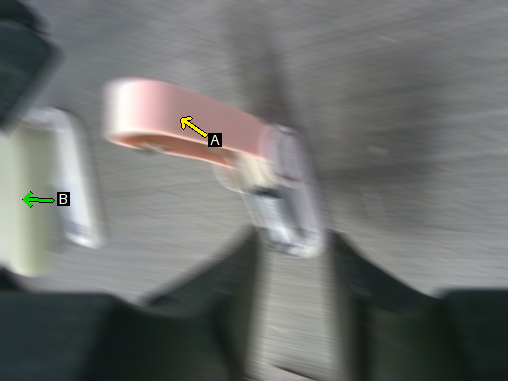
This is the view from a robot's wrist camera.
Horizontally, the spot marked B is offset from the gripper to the left.
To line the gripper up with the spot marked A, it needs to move 0.03 meters to the left.
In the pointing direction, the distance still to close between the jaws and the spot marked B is 0.04 meters.
